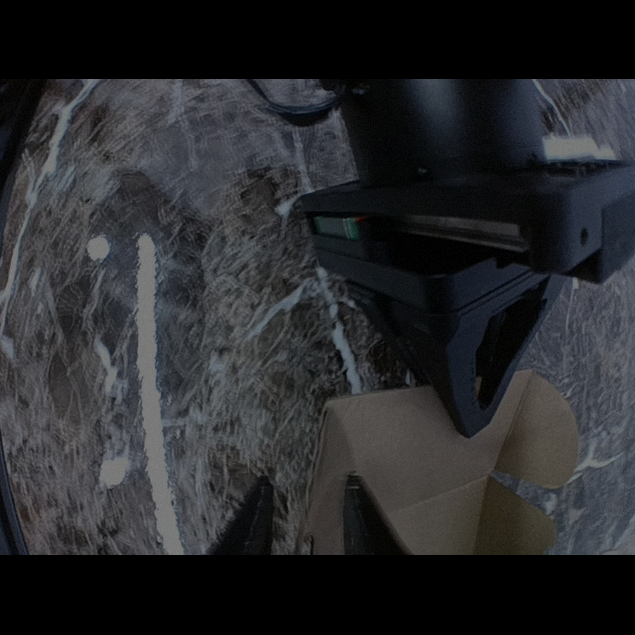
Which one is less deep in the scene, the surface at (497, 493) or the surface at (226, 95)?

The surface at (497, 493).

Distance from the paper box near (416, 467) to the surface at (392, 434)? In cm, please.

Approx. 2.6 cm.

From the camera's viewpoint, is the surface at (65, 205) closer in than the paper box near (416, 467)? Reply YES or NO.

NO.

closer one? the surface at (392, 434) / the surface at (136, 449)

The surface at (392, 434).

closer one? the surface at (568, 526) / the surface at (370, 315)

The surface at (370, 315).

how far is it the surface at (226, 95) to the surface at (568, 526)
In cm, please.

Approx. 35.7 cm.

